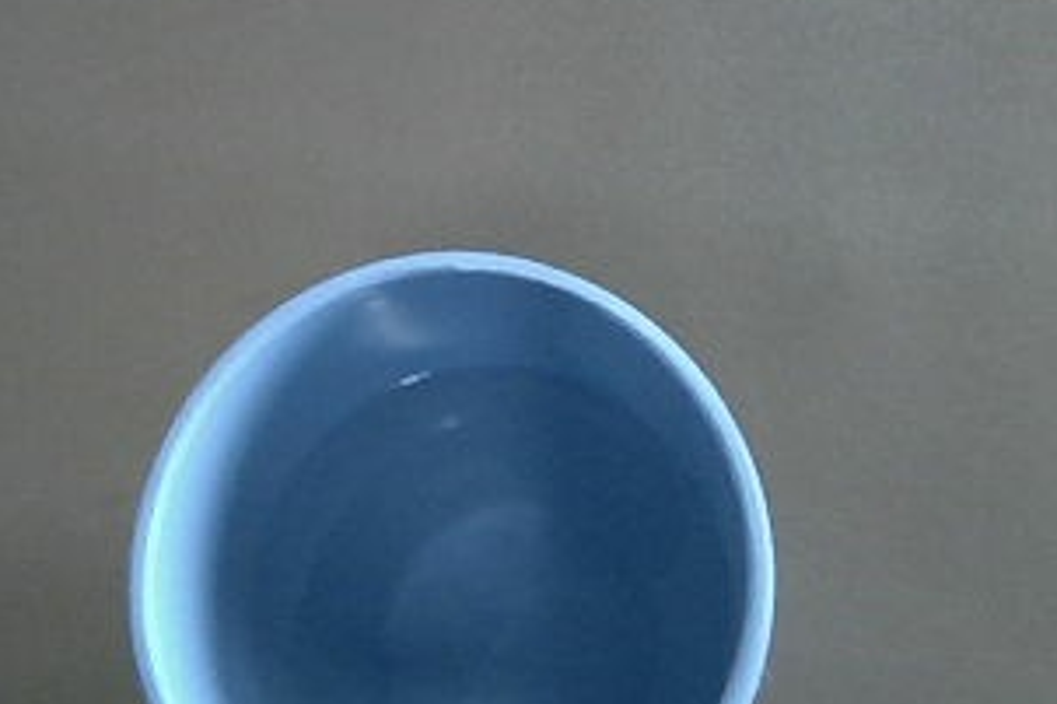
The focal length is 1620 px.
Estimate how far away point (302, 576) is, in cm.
26.0
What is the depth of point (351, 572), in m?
0.272
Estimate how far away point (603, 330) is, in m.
0.208
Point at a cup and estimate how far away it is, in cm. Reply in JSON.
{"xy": [453, 562], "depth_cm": 27.8}
